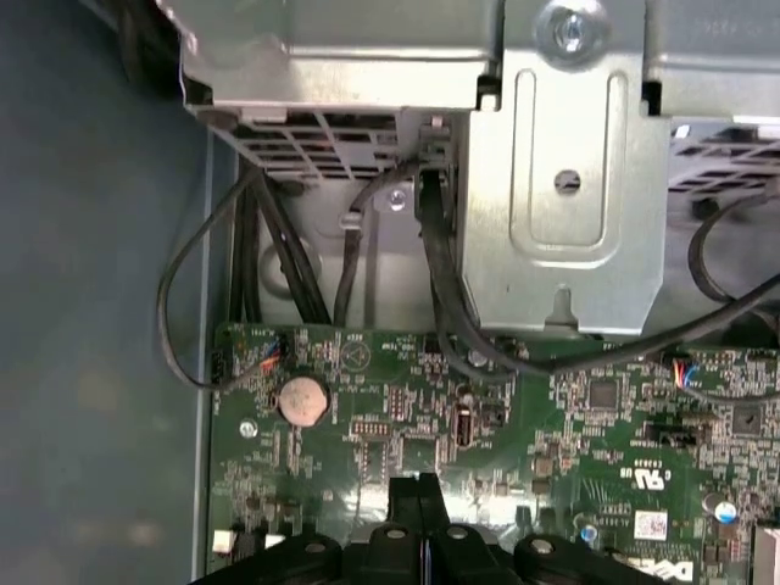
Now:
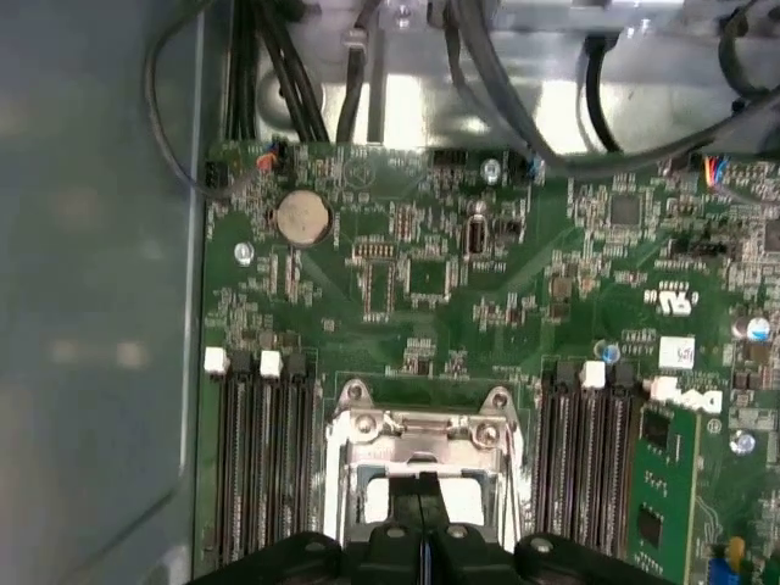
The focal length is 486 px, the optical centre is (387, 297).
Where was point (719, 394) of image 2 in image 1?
[690, 564]
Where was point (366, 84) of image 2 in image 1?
[361, 258]
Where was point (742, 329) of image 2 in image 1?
[711, 507]
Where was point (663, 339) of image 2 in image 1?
[638, 513]
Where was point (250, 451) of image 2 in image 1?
out of view
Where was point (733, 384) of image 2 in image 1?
[703, 556]
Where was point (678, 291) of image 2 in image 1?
[652, 469]
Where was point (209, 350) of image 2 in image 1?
[217, 532]
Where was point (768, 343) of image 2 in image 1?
[735, 520]
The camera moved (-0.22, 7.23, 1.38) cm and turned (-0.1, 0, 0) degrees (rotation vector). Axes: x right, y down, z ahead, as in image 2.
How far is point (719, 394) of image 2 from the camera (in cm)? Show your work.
Match in image 1: (690, 564)
Lens distortion: small
Corrected for the turn = (690, 564) rotated by (0.1, 0, 0) degrees = (690, 563)
Disparity in y = 563 - 394 = 169 px
Pixels from centre = 563 - 297 = 266 px
Depth = (focal length × move down - pixels from centre × move ahead) / disparity = (486 × 7.23 - 266 × 1.38) / 169 = (3513.78 - 367.08) / 169 = 3146.7 / 169 = 18.6 cm
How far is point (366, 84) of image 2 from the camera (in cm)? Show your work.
Match in image 1: (361, 258)
Lens distortion: small
Corrected for the turn = (361, 258) rotated by (0.1, 0, 0) degrees = (361, 257)
Disparity in y = 257 - 84 = 173 px
Pixels from centre = 257 - 297 = -40 px
Depth = (focal length × move down - pixels from centre × move ahead) / disparity = (486 × 7.23 - (-40) × 1.38) / 173 = (3513.78 - (-55.2)) / 173 = 3568.98 / 173 = 20.6 cm
